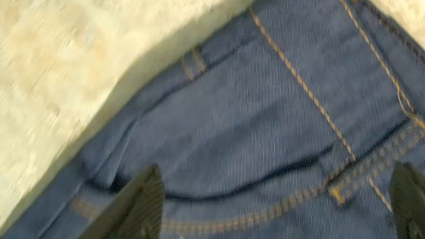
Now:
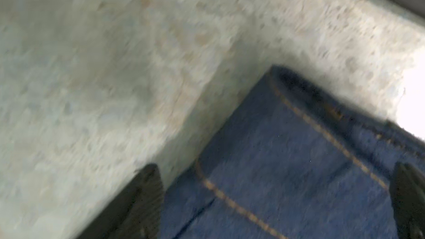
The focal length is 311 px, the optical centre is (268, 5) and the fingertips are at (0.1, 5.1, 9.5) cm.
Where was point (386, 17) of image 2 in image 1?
out of view
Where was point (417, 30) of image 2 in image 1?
out of view
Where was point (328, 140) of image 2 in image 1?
[345, 9]
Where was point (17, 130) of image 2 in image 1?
out of view
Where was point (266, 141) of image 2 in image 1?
out of view
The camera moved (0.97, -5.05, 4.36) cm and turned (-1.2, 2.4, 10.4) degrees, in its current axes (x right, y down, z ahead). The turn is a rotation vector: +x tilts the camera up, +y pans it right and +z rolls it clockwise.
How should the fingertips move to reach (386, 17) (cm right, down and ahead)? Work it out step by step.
Match in image 1: out of view, so can't triangulate
Estimated depth ≈ 11.6 cm
Right of the camera = (x - centre x) × depth / focal length = (386 - 268) × 11.6 / 311 = 4.4 cm
Down from the camera = (y - centre y) × depth / focal length = (17 - 5) × 11.6 / 311 = 0.4 cm
From the fingertips = (right, down, depth) - fingertips = (4.4, 0.4, 11.6) - (0.1, 5.1, 9.5) = (4.3, -4.7, 2.1) cm
If I closed now, would that point be between the fingertips? no
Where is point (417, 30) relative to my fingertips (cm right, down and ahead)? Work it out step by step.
Match in image 1: out of view, so can't triangulate
Estimated depth ≈ 11.8 cm
Right of the camera = (x - centre x) × depth / focal length = (417 - 268) × 11.8 / 311 = 5.7 cm
Down from the camera = (y - centre y) × depth / focal length = (30 - 5) × 11.8 / 311 = 0.9 cm
From the fingertips = (right, down, depth) - fingertips = (5.7, 0.9, 11.8) - (0.1, 5.1, 9.5) = (5.6, -4.2, 2.3) cm
If I closed now, would that point be between the fingertips? no
